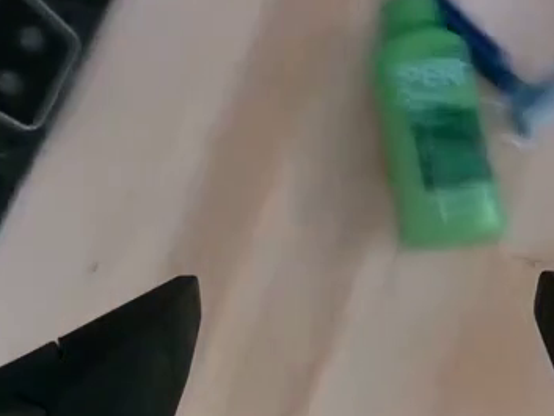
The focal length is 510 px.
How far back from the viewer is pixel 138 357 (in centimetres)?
8.1

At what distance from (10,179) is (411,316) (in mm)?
166

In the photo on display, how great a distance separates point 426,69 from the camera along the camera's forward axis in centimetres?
17.6

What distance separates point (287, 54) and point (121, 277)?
11.0cm

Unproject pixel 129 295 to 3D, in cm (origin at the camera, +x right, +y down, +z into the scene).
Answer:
(-5.5, 3.3, 20.0)

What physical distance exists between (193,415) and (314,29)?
0.158m

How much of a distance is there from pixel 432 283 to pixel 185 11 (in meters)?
0.150

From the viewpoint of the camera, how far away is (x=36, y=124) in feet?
0.685

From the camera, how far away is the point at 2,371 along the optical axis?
7.0 centimetres

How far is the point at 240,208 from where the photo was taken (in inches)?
7.94

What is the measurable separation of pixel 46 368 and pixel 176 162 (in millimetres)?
144

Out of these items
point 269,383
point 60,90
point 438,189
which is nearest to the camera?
point 438,189

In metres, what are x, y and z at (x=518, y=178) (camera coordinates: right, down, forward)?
(0.094, -0.012, 0.190)

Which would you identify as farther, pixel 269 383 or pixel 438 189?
pixel 269 383

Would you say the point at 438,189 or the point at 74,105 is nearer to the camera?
the point at 438,189

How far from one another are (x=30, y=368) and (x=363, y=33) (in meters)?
0.181

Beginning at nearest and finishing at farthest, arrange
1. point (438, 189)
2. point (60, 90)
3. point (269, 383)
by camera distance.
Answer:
point (438, 189), point (269, 383), point (60, 90)

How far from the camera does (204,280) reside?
0.198 m

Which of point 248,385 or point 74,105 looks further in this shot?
point 74,105

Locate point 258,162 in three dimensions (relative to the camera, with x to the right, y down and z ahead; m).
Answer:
(-0.007, -0.018, 0.204)

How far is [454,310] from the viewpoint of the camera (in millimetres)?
184

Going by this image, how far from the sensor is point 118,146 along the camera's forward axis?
0.698ft

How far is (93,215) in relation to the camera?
0.684 ft
